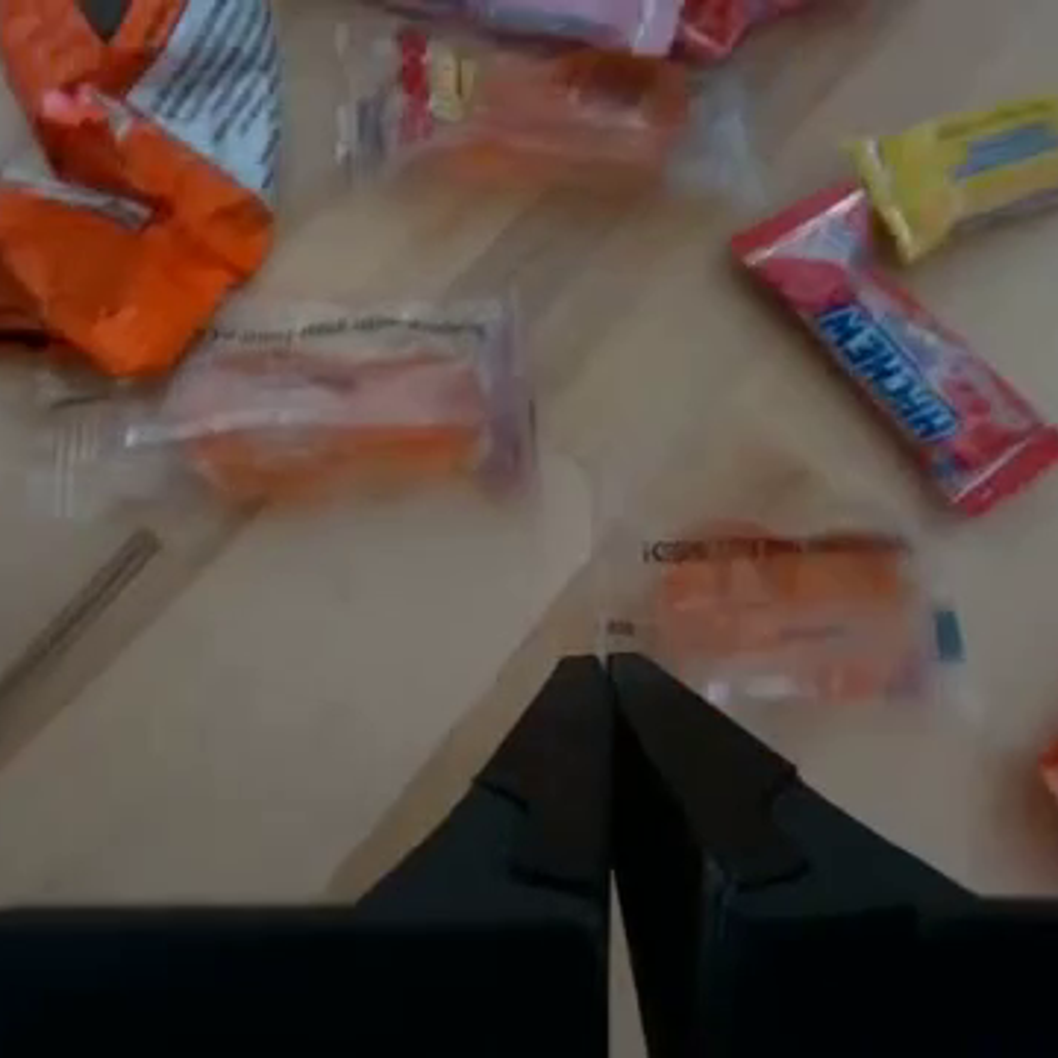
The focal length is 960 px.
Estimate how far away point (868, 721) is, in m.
0.146
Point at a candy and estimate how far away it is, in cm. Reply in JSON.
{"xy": [983, 442], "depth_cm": 15.4}
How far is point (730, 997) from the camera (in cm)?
6.1
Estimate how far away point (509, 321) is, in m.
0.157
